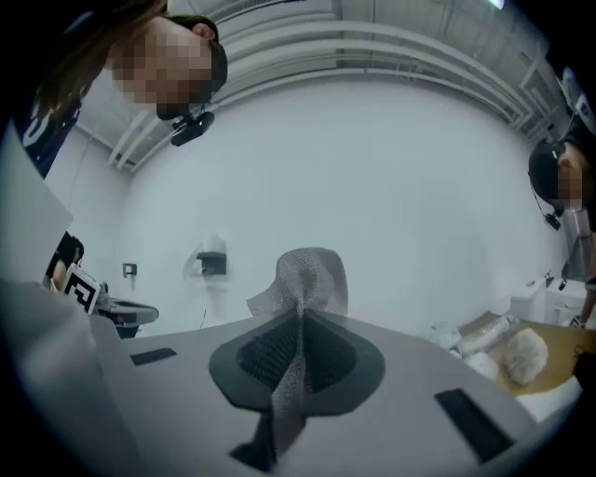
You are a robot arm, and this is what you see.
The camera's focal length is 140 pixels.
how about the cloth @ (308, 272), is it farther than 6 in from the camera No.
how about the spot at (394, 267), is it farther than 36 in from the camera No.
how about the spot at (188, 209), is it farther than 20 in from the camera Yes.
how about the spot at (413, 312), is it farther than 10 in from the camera Yes.
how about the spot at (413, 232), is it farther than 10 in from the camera Yes.
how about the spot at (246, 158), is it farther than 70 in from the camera No.
